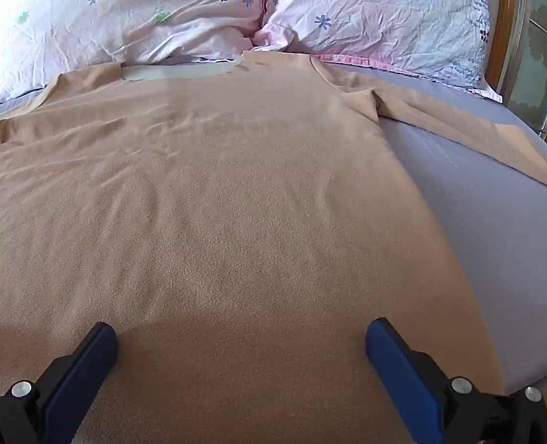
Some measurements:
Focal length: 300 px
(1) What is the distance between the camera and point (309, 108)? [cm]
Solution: about 25.9 cm
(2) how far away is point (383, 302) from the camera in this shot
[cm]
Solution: about 12.0 cm
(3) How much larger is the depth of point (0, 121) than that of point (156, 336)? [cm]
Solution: about 11.3 cm
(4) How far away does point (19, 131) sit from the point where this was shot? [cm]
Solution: about 22.3 cm
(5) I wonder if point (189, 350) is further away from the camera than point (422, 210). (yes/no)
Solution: no
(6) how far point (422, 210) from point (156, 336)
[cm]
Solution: about 15.4 cm
